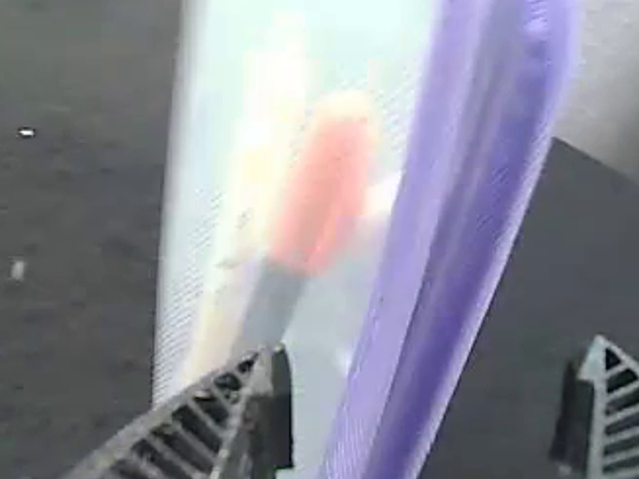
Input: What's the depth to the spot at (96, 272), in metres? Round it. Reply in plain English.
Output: In camera coordinates, the spot at (96, 272) has a depth of 0.37 metres.
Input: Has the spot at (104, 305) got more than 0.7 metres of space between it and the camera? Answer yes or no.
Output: No.
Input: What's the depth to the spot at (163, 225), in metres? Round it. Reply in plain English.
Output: Measured from the camera, the spot at (163, 225) is 0.40 metres away.
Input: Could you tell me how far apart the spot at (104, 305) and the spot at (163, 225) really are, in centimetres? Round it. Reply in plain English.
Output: The spot at (104, 305) and the spot at (163, 225) are 6 centimetres apart.
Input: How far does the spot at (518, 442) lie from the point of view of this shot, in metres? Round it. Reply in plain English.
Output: The depth of the spot at (518, 442) is 0.34 metres.
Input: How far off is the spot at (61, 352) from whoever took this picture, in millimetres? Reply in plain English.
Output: From the lens, the spot at (61, 352) is about 337 millimetres away.
